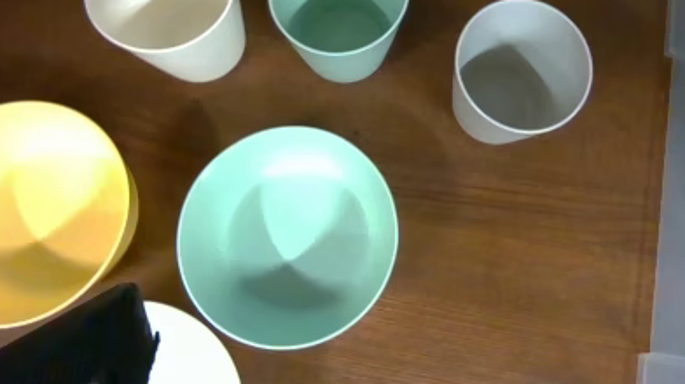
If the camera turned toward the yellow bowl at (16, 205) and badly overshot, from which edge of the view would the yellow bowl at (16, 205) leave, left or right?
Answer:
right
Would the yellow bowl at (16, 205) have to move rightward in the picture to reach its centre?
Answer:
yes
